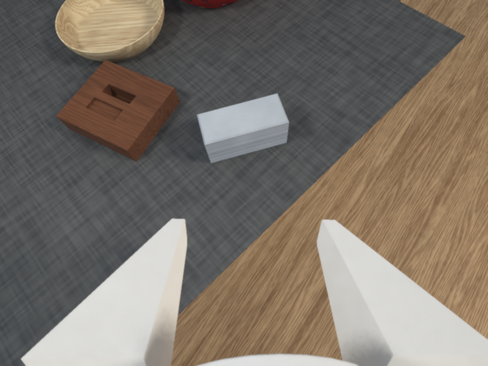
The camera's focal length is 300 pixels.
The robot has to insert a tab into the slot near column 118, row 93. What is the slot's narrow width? 1.0 cm
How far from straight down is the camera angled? 24 degrees
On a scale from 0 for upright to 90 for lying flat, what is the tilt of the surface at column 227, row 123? 90 degrees
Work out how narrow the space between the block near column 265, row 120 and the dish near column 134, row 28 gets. 11.8 cm
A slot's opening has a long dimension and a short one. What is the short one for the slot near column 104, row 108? 1.3 cm
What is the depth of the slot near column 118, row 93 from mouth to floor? 1.3 cm
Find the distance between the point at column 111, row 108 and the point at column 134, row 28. 11.9 cm
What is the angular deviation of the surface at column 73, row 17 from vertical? 29 degrees
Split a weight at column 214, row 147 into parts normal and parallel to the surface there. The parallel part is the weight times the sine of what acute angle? 90 degrees
